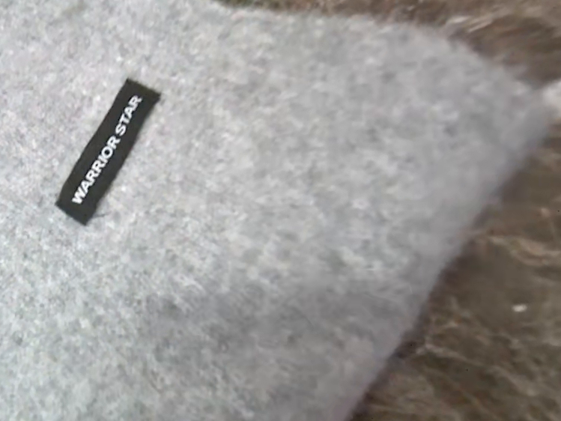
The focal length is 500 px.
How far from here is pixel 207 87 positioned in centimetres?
18.1

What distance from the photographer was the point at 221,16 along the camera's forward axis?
19.5 centimetres

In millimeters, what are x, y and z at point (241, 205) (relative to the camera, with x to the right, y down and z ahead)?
(-13, -1, 163)

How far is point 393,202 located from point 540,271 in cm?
3.9

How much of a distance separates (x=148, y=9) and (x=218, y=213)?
0.314ft

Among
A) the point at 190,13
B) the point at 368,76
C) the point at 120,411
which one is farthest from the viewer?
the point at 190,13

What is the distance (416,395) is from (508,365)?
0.93 inches

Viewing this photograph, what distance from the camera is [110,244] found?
16.5 centimetres

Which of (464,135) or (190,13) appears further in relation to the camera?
(190,13)

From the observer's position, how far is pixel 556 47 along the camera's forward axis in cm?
18.1

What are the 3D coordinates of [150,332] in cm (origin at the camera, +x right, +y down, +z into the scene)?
(-4.1, 3.6, 15.6)

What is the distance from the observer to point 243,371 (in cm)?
15.8

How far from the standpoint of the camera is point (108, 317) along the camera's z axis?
6.26 inches

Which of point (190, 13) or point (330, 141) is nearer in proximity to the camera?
point (330, 141)

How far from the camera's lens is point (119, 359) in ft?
0.510

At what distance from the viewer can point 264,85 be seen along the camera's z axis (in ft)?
0.585

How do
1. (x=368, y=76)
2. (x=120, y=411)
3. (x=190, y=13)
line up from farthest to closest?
(x=190, y=13), (x=368, y=76), (x=120, y=411)

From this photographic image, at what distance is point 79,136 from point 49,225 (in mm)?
35

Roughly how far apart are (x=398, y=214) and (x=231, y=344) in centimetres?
6.0

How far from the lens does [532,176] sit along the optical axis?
17.3 centimetres

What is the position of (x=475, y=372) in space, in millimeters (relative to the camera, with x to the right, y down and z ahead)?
(48, 41, 165)

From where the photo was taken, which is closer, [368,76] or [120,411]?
[120,411]

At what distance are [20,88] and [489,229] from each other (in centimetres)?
18.0
